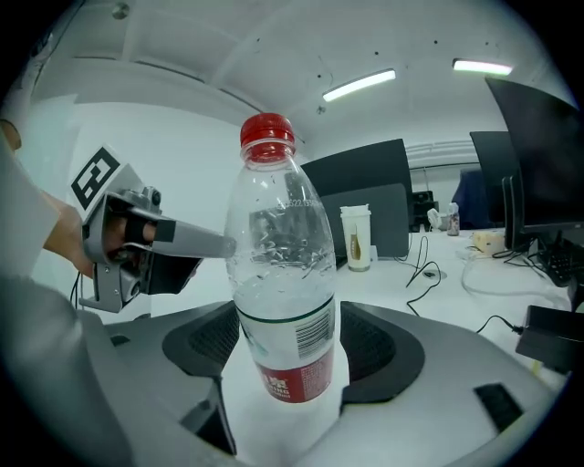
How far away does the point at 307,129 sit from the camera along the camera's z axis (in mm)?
3012

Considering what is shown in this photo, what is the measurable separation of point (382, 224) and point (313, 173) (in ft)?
1.401

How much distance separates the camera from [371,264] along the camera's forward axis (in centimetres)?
42.2

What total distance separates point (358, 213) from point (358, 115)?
3513 mm

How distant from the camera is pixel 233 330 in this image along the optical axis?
76mm

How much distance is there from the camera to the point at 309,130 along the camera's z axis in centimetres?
304.1

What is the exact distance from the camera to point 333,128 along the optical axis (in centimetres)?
272.7

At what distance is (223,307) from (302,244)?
2.50 inches

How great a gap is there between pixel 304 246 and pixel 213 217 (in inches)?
68.00

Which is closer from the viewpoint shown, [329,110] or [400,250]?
[400,250]

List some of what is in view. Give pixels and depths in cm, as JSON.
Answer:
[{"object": "bottle", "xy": [282, 274], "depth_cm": 5.8}]

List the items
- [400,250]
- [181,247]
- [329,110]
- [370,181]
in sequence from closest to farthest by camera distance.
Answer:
[181,247]
[400,250]
[370,181]
[329,110]

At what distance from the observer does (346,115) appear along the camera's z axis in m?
2.427

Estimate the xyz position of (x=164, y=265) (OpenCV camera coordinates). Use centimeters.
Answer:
(-14.1, 3.4, 12.1)

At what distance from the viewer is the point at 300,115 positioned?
251.8 centimetres

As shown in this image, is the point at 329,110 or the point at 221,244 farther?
the point at 329,110

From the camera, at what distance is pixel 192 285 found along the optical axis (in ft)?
1.361

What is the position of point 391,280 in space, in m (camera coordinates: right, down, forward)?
(0.257, 0.115, 0.297)
